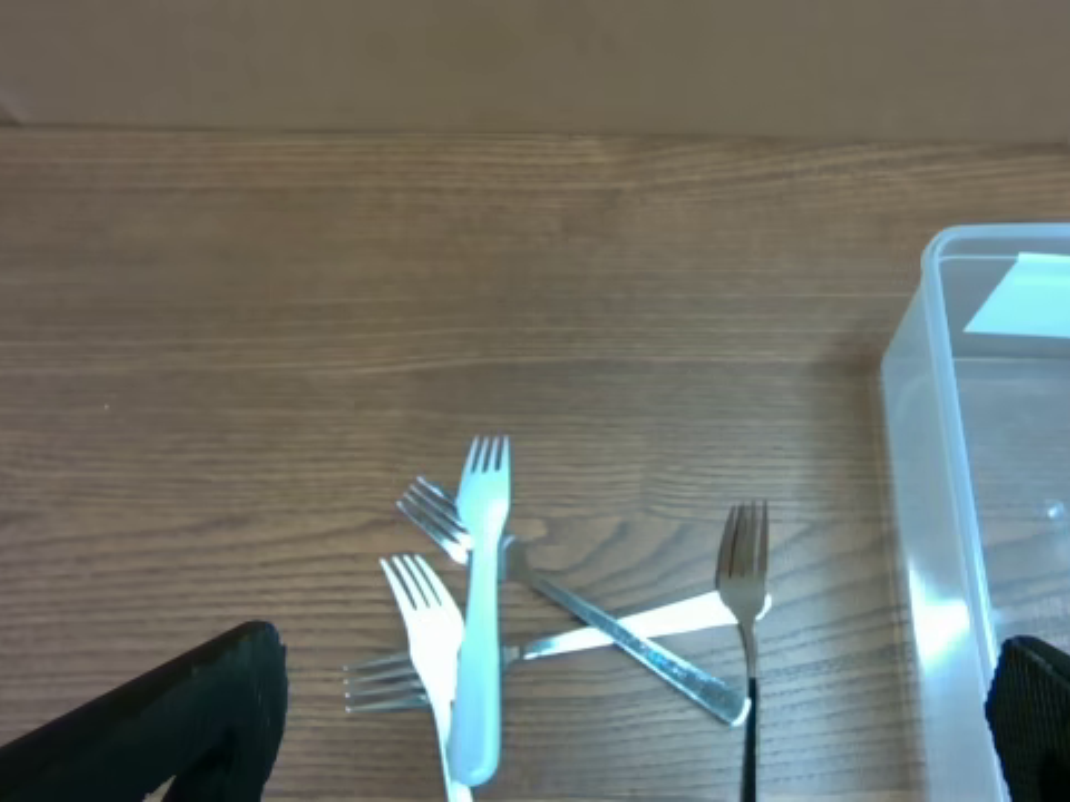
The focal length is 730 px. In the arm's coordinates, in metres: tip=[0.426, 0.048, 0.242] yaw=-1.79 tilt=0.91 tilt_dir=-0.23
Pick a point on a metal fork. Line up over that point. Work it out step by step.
Metal fork: at (741, 571)
Going straight down, the gripper lands at: (623, 723)
Gap right in the picture ≈ 0.055 m
Gap up in the picture ≈ 0.069 m
Picture right, in the arm's axes = (cos(yaw), sin(yaw)) = (cos(-1.79), sin(-1.79)) = (-0.217, -0.976)
Picture up, in the arm's axes = (-sin(yaw), cos(yaw)) = (0.976, -0.217)
Move = gap right × picture right + gap up × picture up = 0.055 × (-0.217, -0.976) + 0.069 × (0.976, -0.217) = (0.055, -0.069) m
New position = tip + move = (0.426, 0.048) + (0.055, -0.069) = (0.481, -0.021) m
Distance to move = √(0.055² + (-0.069)²) = 0.088 m
Lined up before moving (within 0.02 m)? 0.088 ≥ 0.02, so no
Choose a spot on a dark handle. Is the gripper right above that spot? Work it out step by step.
Dark handle: at (752, 727)
Going straight down, the gripper lands at: (623, 723)
Gap right in the picture ≈ 0.057 m
Gap up in the picture ≈ -0.001 m
Picture right, in the arm's axes = (cos(yaw), sin(yaw)) = (cos(-1.79), sin(-1.79)) = (-0.217, -0.976)
Picture up, in the arm's axes = (-sin(yaw), cos(yaw)) = (0.976, -0.217)
Move = gap right × picture right + gap up × picture up = 0.057 × (-0.217, -0.976) + (-0.001) × (0.976, -0.217) = (-0.013, -0.055) m
New position = tip + move = (0.426, 0.048) + (-0.013, -0.055) = (0.413, -0.007) m
Distance to move = √((-0.013)² + (-0.055)²) = 0.057 m
Lined up (within 0.02 m)? 0.057 ≥ 0.02, so no
